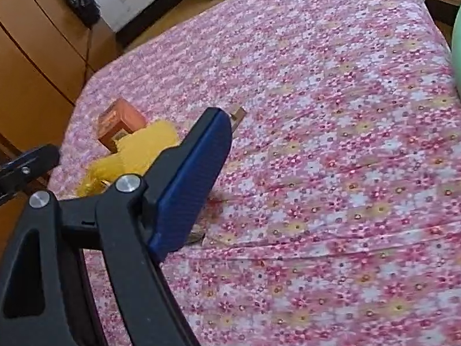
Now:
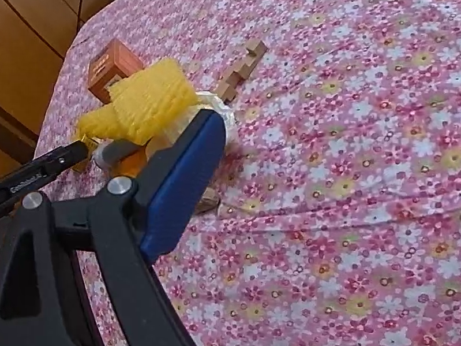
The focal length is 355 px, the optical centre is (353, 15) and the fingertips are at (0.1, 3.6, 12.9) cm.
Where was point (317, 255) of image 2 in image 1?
[273, 278]
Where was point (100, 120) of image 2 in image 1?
[108, 167]
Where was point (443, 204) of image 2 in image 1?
[369, 245]
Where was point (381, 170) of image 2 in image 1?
[324, 215]
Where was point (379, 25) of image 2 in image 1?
[334, 97]
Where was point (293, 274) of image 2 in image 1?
[256, 292]
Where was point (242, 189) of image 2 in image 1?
[221, 226]
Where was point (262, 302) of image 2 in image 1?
[231, 313]
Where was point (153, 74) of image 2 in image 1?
[153, 132]
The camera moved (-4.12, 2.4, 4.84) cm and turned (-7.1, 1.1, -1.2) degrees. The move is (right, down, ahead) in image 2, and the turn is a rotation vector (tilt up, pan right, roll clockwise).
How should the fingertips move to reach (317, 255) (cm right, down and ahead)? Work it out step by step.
Match in image 1: (273, 278)
Lens distortion: too large to triangulate
Estimated depth: about 15.5 cm
Right of the camera: about -1.9 cm
Down from the camera: about 12.6 cm
Offset = (right, down, depth) - fingertips = (-1.9, 12.6, 15.5) - (0.1, 3.6, 12.9) = (-2.0, 9.0, 2.6) cm
Between the fingers? no
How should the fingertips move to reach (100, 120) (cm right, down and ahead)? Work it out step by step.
Match in image 1: (108, 167)
Lens distortion: too large to triangulate
Estimated depth: about 20.3 cm
Right of the camera: about -18.6 cm
Down from the camera: about 7.7 cm
Offset = (right, down, depth) - fingertips = (-18.6, 7.7, 20.3) - (0.1, 3.6, 12.9) = (-18.7, 4.1, 7.4) cm
Between the fingers? no
